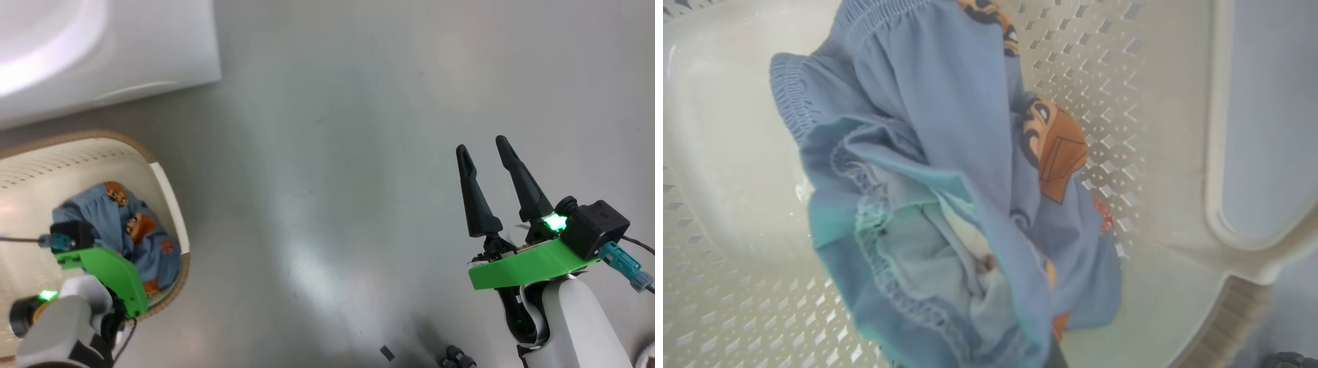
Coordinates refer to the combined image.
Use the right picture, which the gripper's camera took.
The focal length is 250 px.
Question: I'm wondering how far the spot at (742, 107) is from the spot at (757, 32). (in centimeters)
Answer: 4.6 centimeters.

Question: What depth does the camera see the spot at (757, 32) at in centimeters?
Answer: 13.8 centimeters.

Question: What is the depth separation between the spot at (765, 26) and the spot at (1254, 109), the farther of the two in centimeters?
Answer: 8.3 centimeters.

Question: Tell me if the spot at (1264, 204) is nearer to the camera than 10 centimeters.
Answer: No.

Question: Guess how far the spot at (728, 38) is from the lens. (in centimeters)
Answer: 13.5 centimeters.

